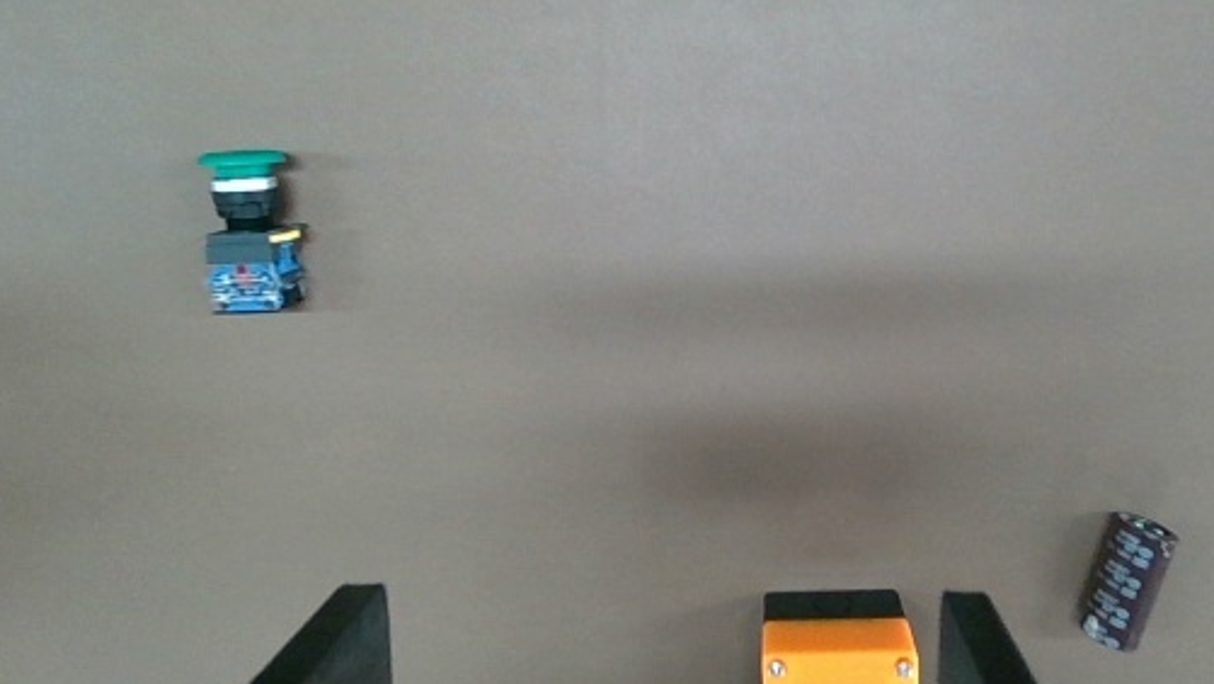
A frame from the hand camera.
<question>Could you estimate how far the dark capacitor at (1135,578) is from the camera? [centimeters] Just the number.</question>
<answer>46.3</answer>
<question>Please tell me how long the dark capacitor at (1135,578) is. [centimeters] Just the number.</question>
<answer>6.8</answer>
